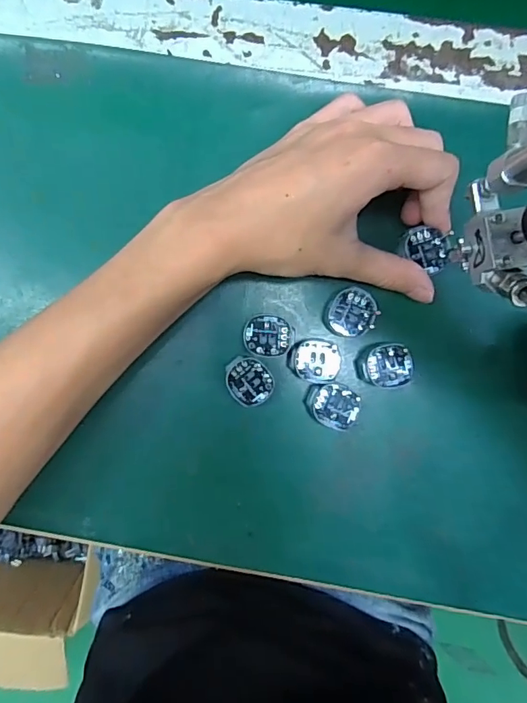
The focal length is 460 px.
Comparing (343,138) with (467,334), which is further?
(467,334)

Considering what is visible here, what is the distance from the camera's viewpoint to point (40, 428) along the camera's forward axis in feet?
0.72

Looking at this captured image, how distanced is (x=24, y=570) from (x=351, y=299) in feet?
3.04

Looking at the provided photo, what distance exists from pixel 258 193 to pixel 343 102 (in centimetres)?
8.5

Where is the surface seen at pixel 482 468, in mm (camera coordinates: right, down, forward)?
(122, 63, 291)

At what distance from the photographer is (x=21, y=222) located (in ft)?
0.87

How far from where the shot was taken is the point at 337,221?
0.23 metres

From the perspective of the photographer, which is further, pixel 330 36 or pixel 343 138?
pixel 330 36

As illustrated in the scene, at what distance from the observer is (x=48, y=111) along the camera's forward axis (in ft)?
0.85

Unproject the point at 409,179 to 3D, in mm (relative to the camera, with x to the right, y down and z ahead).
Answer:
(70, -86, 230)

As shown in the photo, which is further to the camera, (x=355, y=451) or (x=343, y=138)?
(x=355, y=451)

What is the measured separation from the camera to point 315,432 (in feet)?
0.91

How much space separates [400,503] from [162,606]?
0.911ft

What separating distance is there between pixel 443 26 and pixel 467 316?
0.18 meters

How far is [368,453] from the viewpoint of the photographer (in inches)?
11.06

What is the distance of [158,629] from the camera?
1.322 feet

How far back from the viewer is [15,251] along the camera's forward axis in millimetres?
263

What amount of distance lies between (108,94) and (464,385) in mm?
275

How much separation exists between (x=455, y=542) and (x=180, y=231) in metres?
0.23

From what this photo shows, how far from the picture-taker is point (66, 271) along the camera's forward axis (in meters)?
0.27

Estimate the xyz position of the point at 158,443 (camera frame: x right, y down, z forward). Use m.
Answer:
(-0.064, 0.052, 0.274)
